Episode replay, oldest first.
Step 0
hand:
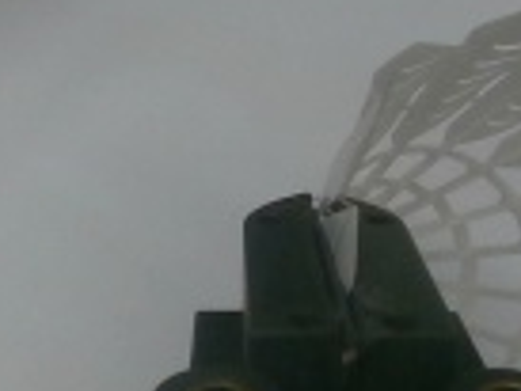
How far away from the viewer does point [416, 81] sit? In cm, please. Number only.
14.6

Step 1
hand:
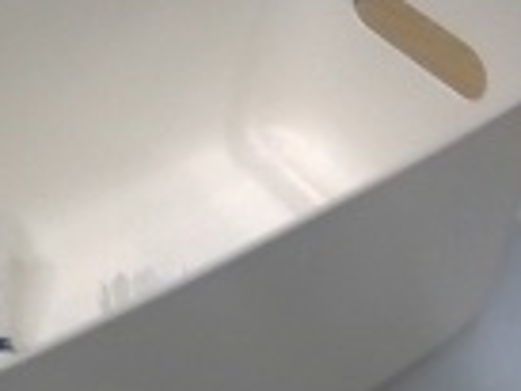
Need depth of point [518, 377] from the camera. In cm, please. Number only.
34.7

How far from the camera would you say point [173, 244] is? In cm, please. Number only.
39.6

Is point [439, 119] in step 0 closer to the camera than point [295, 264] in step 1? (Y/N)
Y.

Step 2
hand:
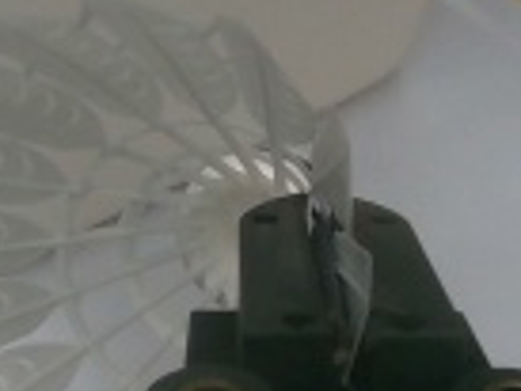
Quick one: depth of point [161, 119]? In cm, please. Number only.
15.7

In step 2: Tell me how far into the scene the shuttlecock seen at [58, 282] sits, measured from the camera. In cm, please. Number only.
16.1

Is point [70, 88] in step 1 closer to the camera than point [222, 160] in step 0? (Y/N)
N.

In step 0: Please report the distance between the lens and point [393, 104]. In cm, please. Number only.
15.0

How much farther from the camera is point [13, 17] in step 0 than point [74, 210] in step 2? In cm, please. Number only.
17.8

